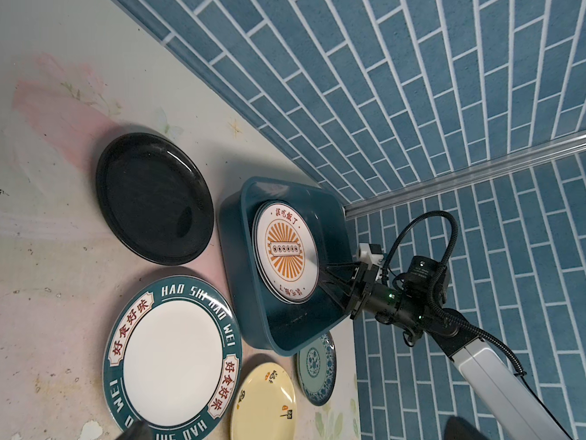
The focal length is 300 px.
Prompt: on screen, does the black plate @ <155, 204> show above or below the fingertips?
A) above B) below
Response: A

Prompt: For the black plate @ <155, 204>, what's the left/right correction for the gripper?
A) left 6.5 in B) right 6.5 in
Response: A

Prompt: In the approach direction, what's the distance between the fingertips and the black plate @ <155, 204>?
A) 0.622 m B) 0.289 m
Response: B

